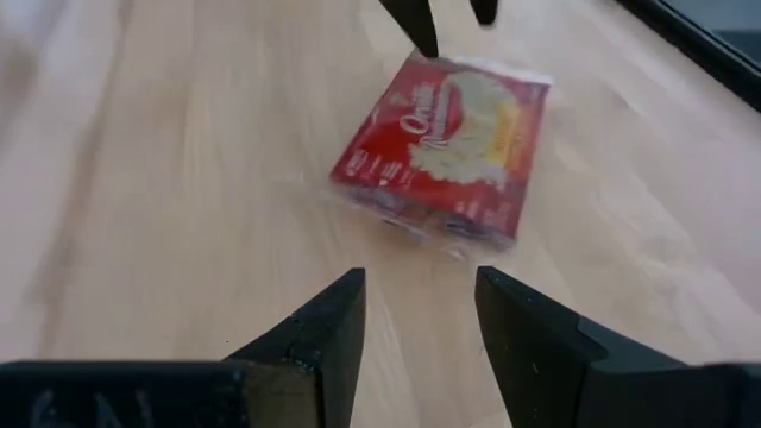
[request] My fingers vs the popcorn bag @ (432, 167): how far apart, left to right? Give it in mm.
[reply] right: 17 mm
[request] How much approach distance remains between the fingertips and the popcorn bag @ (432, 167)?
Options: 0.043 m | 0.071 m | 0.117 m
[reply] 0.117 m
